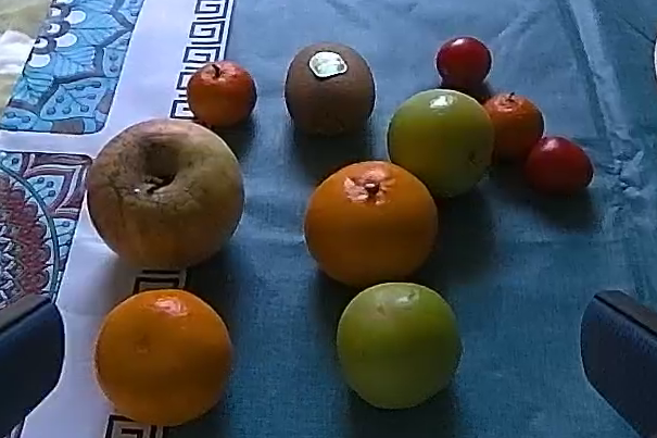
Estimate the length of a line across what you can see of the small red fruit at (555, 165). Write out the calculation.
True size ≈ 3.7 cm
Edges: (523, 165), (591, 165)
Size in the image = 591 − 523 = 68 px
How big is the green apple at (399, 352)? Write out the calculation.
True size ≈ 5.2 cm
Edges: (399, 283), (399, 408)
Size in the image = 408 − 283 = 125 px
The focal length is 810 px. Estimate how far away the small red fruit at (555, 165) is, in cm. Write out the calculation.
Depth = focal length × true size ÷ size in the image = 810 × 3.7 ÷ 68 = 44.1 cm
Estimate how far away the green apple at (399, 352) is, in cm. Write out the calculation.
Depth = focal length × true size ÷ size in the image = 810 × 5.2 ÷ 125 = 33.7 cm
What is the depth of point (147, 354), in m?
0.31
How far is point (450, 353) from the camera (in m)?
0.32
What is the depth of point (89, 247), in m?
0.40
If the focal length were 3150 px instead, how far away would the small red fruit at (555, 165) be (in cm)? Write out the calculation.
Depth = focal length × true size ÷ size in the image = 3150 × 3.7 ÷ 68 = 171.4 cm
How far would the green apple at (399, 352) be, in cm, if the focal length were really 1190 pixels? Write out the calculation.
Depth = focal length × true size ÷ size in the image = 1190 × 5.2 ÷ 125 = 49.5 cm
